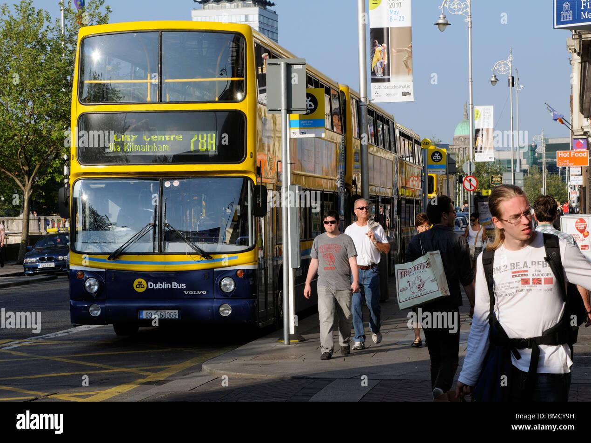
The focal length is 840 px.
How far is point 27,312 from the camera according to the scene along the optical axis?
53.1ft

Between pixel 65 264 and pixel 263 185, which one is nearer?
pixel 263 185

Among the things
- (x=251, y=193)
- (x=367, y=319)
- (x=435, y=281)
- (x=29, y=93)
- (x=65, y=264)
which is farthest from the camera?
(x=29, y=93)

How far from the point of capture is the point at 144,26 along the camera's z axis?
11515mm

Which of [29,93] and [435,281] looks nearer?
[435,281]

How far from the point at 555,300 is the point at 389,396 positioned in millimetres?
3449

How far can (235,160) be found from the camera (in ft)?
36.9

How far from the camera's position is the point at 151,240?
11249 millimetres

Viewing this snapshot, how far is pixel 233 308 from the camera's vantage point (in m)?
11.2

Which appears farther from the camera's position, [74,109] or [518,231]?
[74,109]

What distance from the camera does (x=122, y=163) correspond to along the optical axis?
445 inches

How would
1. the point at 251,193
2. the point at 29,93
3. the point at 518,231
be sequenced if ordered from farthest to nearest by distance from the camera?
the point at 29,93, the point at 251,193, the point at 518,231

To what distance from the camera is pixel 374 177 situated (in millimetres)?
20047

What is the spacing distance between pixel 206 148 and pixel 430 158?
801 inches

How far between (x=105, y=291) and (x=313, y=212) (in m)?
4.79

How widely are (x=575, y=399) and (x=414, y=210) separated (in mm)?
21387

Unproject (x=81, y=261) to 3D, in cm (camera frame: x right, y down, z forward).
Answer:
(-291, 54, 1141)

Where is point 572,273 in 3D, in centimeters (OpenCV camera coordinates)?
(135, 25, 409)

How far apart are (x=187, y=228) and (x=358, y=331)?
2.66 m

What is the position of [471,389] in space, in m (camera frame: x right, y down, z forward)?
(0.90, 0.86, 4.26)

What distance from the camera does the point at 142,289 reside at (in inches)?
445

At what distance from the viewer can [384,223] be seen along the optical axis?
71.7ft

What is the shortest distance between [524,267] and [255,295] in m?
7.45
